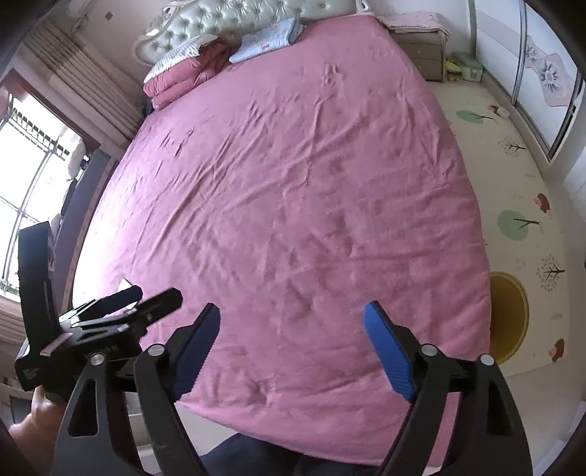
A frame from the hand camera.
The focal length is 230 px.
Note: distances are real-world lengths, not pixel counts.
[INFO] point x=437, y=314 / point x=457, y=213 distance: 19.8 centimeters
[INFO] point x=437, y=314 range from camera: 30.1 centimeters
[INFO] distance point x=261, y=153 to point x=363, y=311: 48.0 centimeters
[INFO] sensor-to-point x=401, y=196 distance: 39.8 centimeters
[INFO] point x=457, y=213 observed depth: 34.5 centimeters
